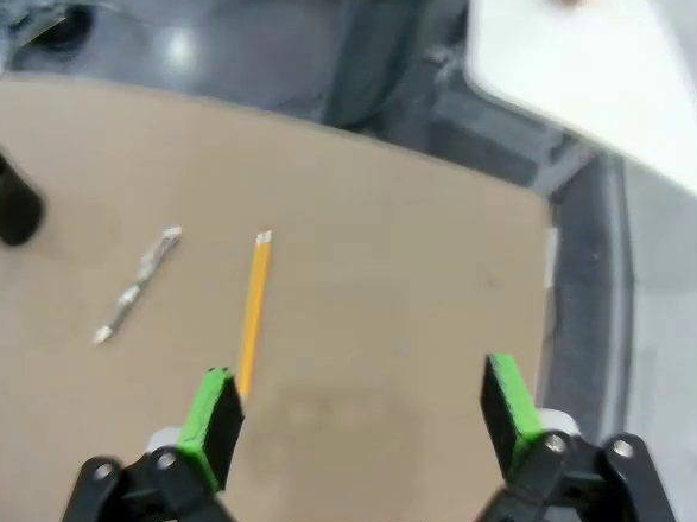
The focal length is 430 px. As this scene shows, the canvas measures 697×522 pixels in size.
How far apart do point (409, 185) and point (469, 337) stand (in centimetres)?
18.8

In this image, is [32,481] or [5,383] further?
[5,383]

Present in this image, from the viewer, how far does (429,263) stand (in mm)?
465

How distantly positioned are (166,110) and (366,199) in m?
0.28

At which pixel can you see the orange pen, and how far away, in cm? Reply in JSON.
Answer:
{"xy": [253, 313], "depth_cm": 41.6}

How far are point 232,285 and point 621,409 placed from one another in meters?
1.64

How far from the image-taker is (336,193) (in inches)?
18.86

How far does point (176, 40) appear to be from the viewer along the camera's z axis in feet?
5.54

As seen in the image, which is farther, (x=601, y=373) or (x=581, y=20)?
(x=601, y=373)

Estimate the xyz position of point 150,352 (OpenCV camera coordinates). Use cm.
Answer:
(-19.5, 8.9, 38.6)

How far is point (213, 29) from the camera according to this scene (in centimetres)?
173.9

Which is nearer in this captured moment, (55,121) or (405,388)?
(405,388)

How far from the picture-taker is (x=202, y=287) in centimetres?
41.9

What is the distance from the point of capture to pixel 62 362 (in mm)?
365

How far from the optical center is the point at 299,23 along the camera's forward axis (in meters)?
1.81

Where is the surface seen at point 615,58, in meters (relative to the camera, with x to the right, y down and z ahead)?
(0.550, -0.423, 0.701)

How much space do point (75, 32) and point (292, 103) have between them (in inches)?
50.26

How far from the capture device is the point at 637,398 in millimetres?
1335
